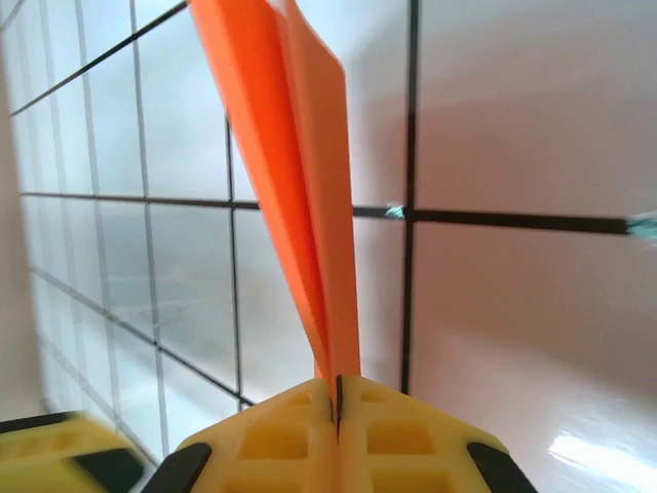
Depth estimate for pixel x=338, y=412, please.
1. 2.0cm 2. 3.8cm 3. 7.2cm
3
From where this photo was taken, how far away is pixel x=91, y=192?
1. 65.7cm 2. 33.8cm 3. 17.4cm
2
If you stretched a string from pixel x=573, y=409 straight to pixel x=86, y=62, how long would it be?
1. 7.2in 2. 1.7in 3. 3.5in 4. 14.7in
4
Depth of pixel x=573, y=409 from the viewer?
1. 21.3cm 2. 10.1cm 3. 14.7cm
2
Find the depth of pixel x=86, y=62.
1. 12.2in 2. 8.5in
1
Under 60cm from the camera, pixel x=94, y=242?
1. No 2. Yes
2
